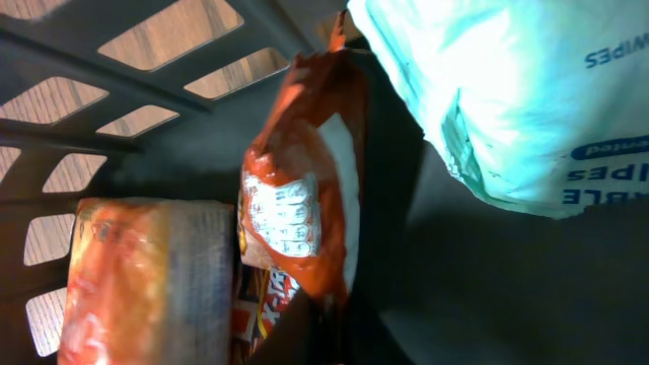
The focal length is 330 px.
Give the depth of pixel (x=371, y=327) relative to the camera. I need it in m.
0.067 m

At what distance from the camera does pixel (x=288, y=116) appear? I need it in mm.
61 mm

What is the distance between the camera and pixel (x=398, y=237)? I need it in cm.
9.8 cm

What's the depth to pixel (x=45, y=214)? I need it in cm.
10.0 cm

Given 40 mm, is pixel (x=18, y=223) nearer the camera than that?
No

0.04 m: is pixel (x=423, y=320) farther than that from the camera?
Yes

